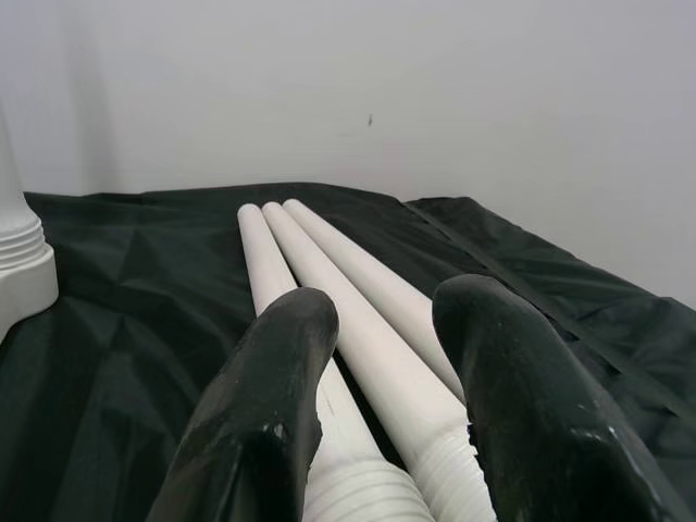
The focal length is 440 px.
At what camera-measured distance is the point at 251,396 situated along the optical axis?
0.198ft

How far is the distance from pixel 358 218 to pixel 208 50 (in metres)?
0.239

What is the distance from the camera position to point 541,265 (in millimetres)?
458

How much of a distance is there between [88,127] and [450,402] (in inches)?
17.44

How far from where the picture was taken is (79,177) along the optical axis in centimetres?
45.1

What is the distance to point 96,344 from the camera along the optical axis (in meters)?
0.239

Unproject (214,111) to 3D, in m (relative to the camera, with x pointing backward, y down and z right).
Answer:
(-0.475, -0.154, -0.145)

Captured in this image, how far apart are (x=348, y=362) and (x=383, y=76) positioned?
1.332 ft

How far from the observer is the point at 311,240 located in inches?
14.82

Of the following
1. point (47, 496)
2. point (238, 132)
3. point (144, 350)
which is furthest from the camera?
point (238, 132)

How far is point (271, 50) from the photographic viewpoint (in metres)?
0.474

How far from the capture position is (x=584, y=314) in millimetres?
357

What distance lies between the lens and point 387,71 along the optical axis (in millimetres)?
527

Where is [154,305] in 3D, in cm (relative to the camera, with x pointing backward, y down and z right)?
(-28.2, 3.3, -12.5)

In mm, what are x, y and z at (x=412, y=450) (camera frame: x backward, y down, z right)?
(-158, 71, 23)

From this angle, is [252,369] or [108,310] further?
[108,310]

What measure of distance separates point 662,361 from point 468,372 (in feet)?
0.946

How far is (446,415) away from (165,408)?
12.6cm

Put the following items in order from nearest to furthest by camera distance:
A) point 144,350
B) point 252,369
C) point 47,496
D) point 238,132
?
point 252,369 < point 47,496 < point 144,350 < point 238,132

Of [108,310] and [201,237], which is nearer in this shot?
[108,310]

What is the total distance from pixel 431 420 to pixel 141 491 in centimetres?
11.0

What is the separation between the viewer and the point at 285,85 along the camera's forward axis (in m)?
0.493

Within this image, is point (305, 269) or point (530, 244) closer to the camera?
point (305, 269)
